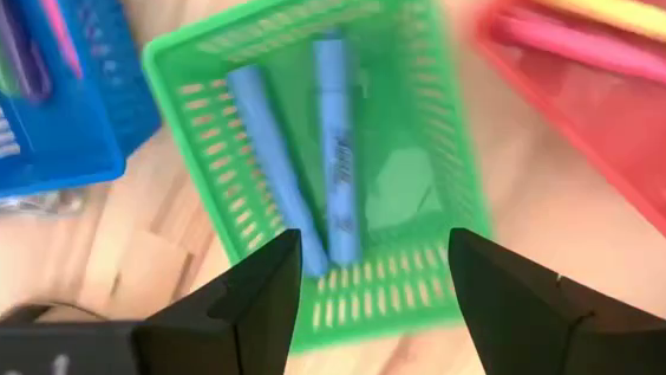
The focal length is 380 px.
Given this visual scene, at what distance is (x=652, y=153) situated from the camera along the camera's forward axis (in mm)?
187

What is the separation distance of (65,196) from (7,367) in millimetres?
234

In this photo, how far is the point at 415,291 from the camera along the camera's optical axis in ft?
0.612

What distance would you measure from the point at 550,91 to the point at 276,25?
0.442 ft

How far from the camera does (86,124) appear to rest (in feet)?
0.733

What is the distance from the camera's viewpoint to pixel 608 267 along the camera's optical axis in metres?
0.211

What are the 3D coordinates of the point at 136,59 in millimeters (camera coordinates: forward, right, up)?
(204, -104, 68)

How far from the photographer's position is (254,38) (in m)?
0.167

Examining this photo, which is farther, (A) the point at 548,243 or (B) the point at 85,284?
(B) the point at 85,284

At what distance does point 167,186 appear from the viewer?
0.232m

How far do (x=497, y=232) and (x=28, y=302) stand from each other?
12.51 inches

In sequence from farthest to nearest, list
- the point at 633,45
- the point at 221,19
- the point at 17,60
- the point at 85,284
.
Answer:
the point at 85,284 → the point at 17,60 → the point at 633,45 → the point at 221,19

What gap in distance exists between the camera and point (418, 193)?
0.689 ft

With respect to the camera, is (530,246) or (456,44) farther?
(530,246)

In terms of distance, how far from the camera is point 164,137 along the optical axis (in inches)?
8.74

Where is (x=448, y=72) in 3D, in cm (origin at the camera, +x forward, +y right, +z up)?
(13.6, 4.2, 4.1)

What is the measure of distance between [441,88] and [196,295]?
0.378 feet

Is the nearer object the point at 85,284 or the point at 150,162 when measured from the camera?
the point at 150,162

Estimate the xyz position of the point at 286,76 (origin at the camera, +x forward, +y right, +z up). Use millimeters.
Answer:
(199, -24, 58)

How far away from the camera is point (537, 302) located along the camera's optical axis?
6.6 cm

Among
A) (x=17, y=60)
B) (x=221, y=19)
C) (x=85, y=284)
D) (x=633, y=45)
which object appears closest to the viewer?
(x=221, y=19)

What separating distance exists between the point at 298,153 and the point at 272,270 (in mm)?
138

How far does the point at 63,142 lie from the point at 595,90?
0.291m
